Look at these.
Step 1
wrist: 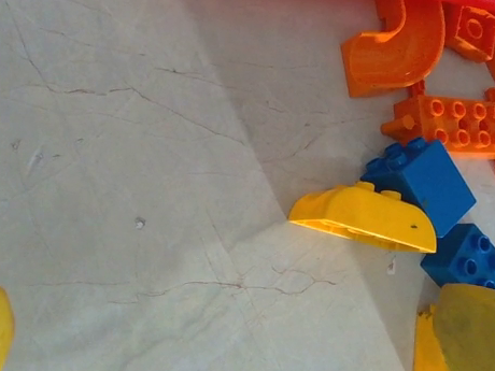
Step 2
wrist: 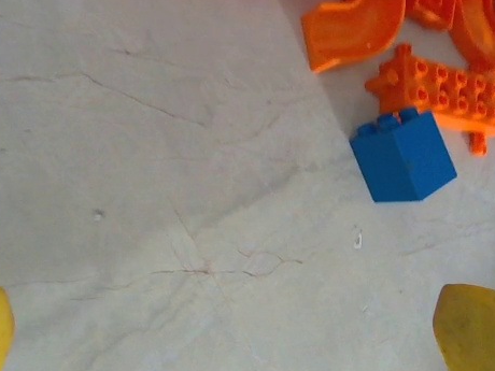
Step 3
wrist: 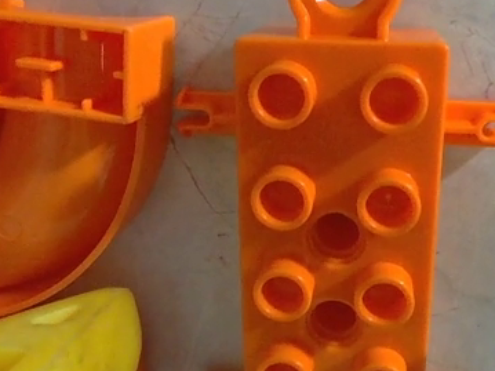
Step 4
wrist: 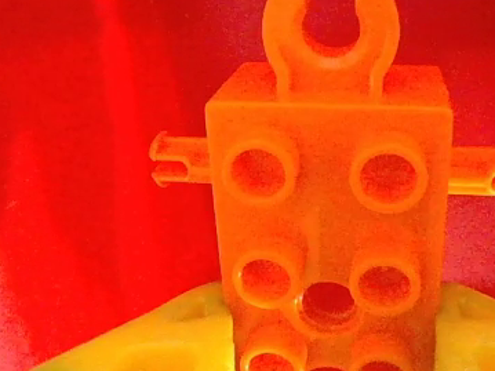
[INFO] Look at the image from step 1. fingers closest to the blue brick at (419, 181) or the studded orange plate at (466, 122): the blue brick
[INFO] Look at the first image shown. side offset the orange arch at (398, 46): 10.1 cm right
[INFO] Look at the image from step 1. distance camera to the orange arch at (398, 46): 23.6 cm
